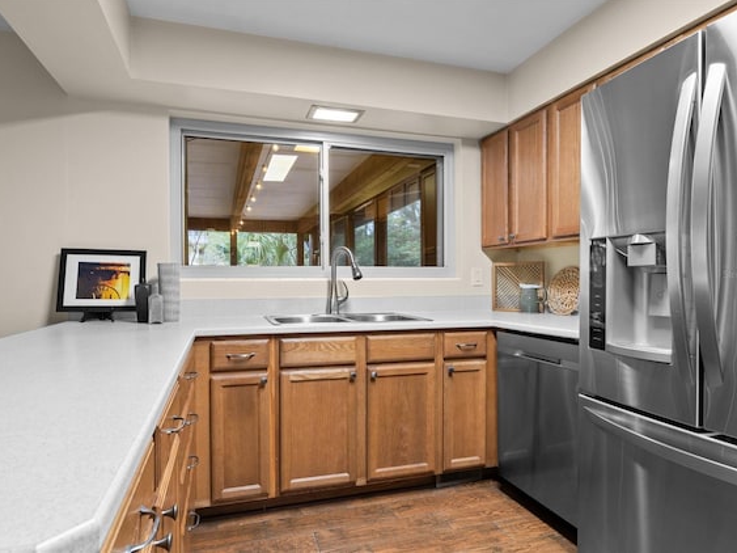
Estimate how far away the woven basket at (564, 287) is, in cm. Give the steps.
Opposite edges: (564, 266), (564, 315)
Real size ≈ 28.1 cm
Apparent size = 315 - 266 = 49 px
Focal length ≈ 480 px
Depth = focal length * real size / apparent size = 480 * 28.1 / 49 = 275.3 cm
